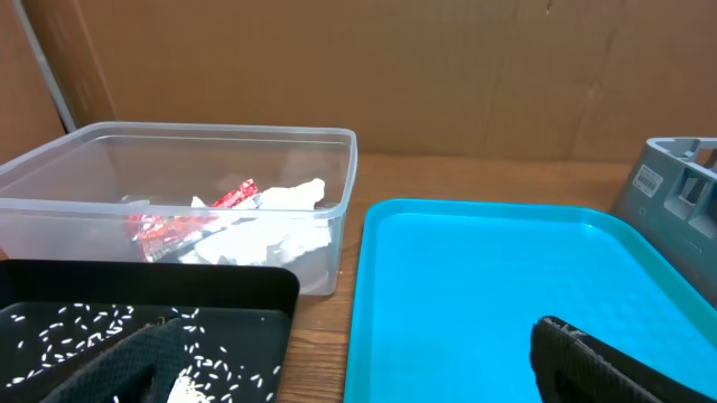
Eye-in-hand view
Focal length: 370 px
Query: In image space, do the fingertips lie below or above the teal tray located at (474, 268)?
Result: In the image, the fingertips are below the teal tray located at (474, 268).
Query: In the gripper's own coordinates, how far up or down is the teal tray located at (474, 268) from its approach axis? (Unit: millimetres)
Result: Move 147 mm down.
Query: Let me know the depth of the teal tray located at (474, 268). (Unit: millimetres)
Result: About 364 mm from the camera.
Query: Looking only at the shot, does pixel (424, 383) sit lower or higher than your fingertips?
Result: In the shot, pixel (424, 383) appears lower than the fingertips.
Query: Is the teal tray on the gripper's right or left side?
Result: From what I can see, right.
